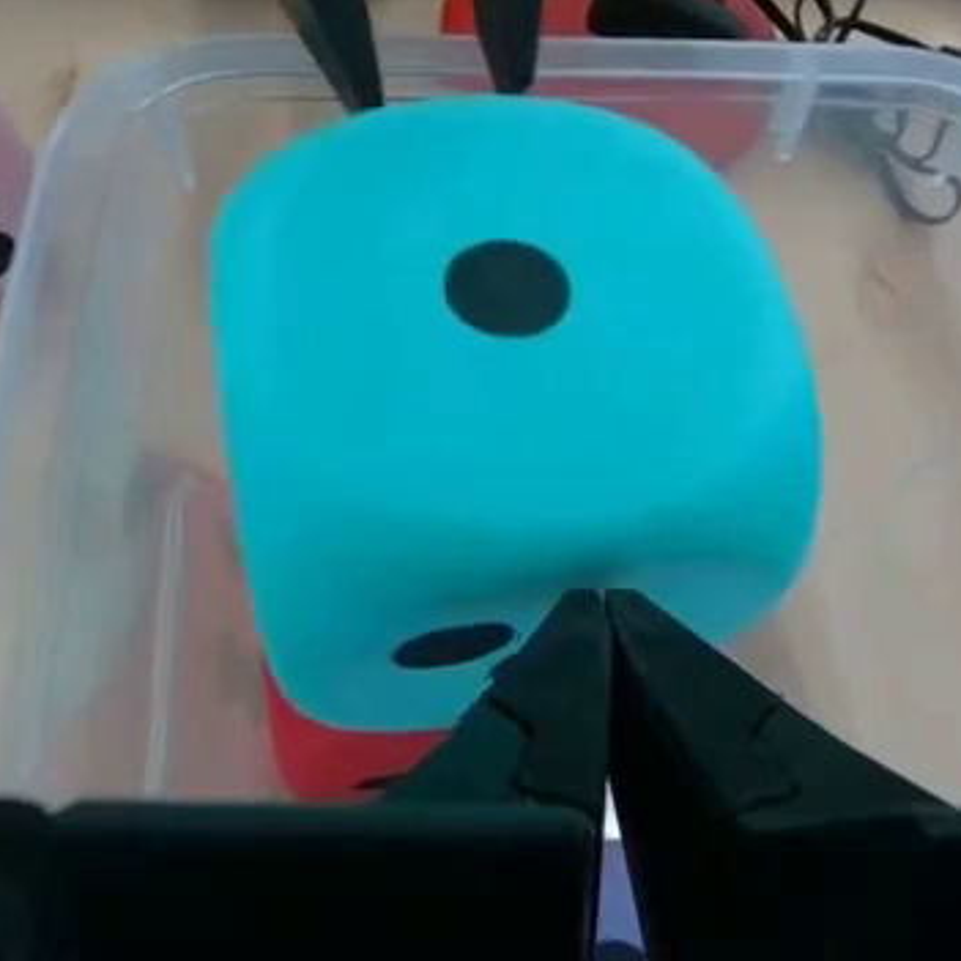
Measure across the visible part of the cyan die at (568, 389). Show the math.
True size ≈ 7.6 cm
Edges: (229, 448), (806, 348)
Size in pixels = √((806 - 229)² + (448 - 348)²) = 586 px
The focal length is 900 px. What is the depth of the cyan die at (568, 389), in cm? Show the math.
Distance from the camera = focal length × true size / size in pixels = 900 × 7.6 / 586 = 11.7 cm
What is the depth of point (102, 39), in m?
0.378
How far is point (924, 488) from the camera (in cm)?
30.6
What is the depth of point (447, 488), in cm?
10.4
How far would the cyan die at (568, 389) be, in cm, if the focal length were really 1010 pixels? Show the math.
Distance from the camera = focal length × true size / size in pixels = 1010 × 7.6 / 586 = 13.1 cm
